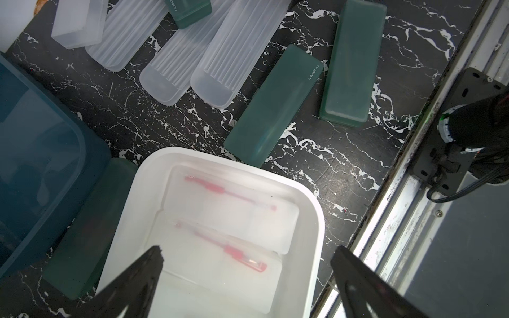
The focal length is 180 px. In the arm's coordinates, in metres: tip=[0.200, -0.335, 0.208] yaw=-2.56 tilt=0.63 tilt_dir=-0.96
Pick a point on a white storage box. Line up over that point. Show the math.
White storage box: pixel (183, 299)
Going straight down, the gripper lands at: (252, 211)
Error right in the picture: about -0.102 m
Error up in the picture: about -0.119 m
Picture right, in the arm's axes = (cos(yaw), sin(yaw)) = (cos(-2.56), sin(-2.56)) = (-0.836, -0.549)
Picture up, in the arm's axes = (-sin(yaw), cos(yaw)) = (0.549, -0.836)
Move = error right * picture right + error up * picture up = -0.102 * (-0.836, -0.549) + (-0.119) * (0.549, -0.836) = (0.020, 0.155) m
Target = tip + move = (0.200, -0.335) + (0.020, 0.155) = (0.220, -0.180) m
Length of the move = sqrt(0.020^2 + 0.155^2) = 0.156 m
Already lined up (within 0.02 m)? 0.156 >= 0.02, so no
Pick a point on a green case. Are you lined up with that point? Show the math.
Green case: pixel (253, 137)
Going straight down, the gripper lands at: (252, 211)
Error right in the picture: about 0.003 m
Error up in the picture: about 0.105 m
Picture right, in the arm's axes = (cos(yaw), sin(yaw)) = (cos(-2.56), sin(-2.56)) = (-0.836, -0.549)
Picture up, in the arm's axes = (-sin(yaw), cos(yaw)) = (0.549, -0.836)
Move = error right * picture right + error up * picture up = 0.003 * (-0.836, -0.549) + 0.105 * (0.549, -0.836) = (0.055, -0.089) m
Target = tip + move = (0.200, -0.335) + (0.055, -0.089) = (0.255, -0.424) m
Length of the move = sqrt(0.055^2 + (-0.089)^2) = 0.105 m
Lined up (within 0.02 m)? 0.105 >= 0.02, so no
